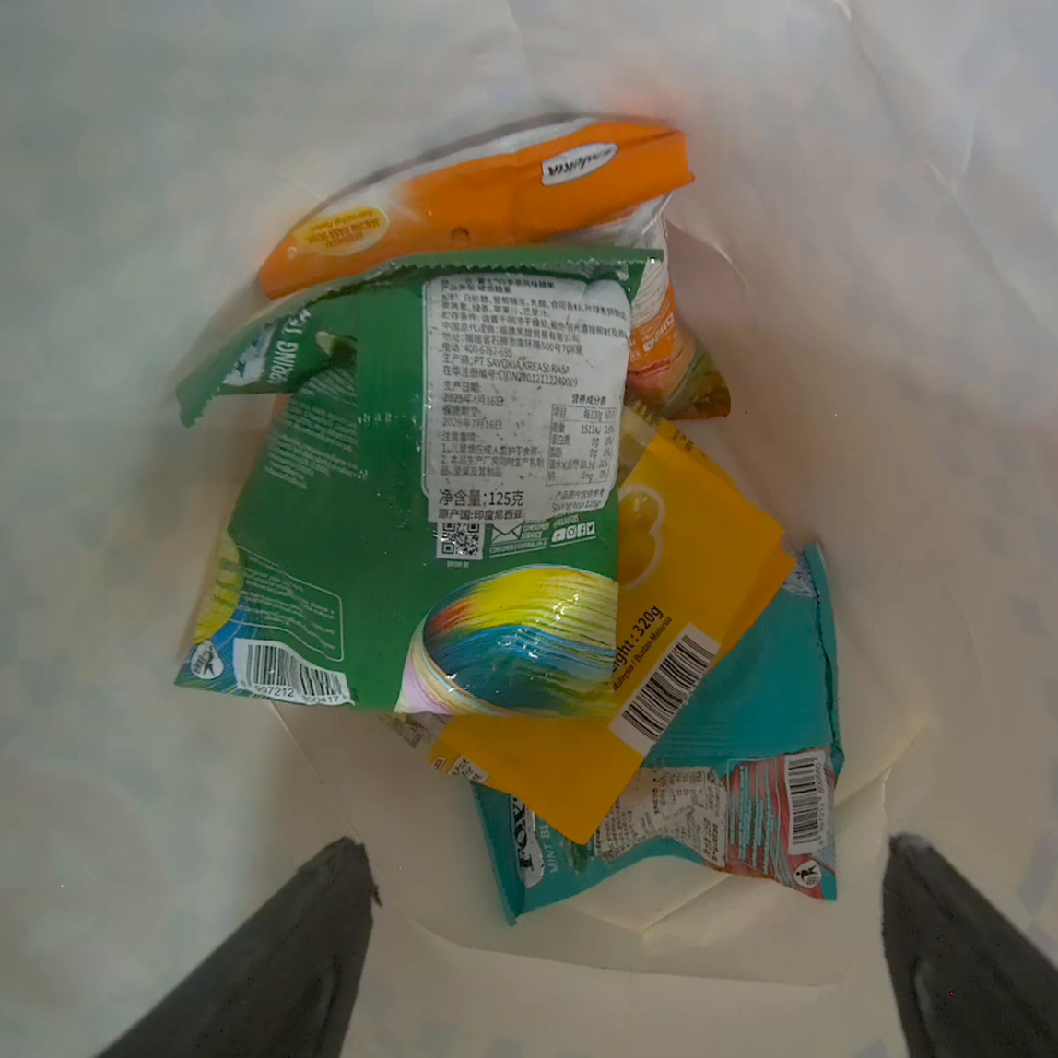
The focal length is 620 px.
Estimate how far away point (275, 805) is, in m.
0.21
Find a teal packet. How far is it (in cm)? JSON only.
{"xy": [729, 793], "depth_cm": 23.9}
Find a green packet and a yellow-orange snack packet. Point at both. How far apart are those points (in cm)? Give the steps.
Green packet: pixel (416, 555), depth ≈ 16.1 cm
Yellow-orange snack packet: pixel (704, 558), depth ≈ 21.4 cm
Difference across the image ≈ 8.3 cm
Depth difference = 21.4 - 16.1 = 5.3 cm
Straight-line distance = √(difference across the image² + depth difference²) = √(8.3² + 5.3²) = 9.8 cm
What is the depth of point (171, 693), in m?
0.19
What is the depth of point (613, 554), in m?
0.19
